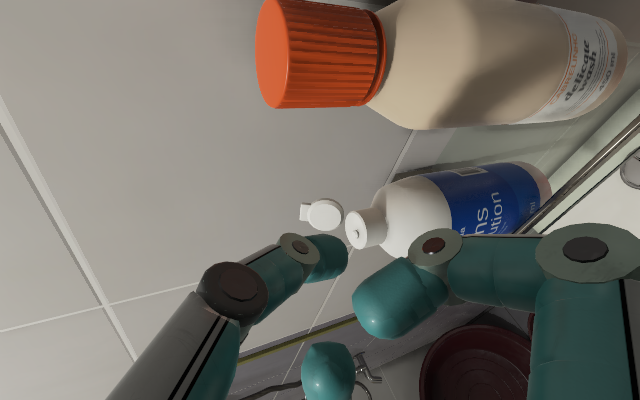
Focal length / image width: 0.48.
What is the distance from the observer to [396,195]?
0.211 metres

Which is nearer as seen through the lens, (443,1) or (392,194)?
(443,1)

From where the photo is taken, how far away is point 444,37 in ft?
0.467

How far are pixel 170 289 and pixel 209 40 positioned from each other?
0.272 m

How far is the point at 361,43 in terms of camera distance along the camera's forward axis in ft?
0.438

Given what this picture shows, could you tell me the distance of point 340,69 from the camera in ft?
0.436

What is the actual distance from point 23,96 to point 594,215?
0.688 meters

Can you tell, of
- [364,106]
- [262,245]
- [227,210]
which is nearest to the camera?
[364,106]

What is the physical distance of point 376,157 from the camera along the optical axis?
12.66 inches

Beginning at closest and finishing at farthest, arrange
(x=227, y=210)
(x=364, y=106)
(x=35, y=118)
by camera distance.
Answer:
(x=35, y=118) → (x=364, y=106) → (x=227, y=210)

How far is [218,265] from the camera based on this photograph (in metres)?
0.083

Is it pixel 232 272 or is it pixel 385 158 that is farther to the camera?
pixel 385 158

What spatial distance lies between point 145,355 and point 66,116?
0.179 m

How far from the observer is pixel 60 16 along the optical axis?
14.7 centimetres

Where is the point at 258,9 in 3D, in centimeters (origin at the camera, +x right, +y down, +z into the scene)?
(-3.4, -10.7, 17.8)

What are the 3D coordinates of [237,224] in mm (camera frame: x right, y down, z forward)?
(-81, 24, 311)

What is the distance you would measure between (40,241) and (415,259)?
0.895 feet

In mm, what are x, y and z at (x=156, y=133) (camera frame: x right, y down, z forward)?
(-107, -44, 208)

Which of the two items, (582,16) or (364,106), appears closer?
(582,16)

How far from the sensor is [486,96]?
162mm

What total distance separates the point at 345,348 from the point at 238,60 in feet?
0.563

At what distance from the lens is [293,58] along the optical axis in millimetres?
122

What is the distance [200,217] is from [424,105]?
0.211 metres
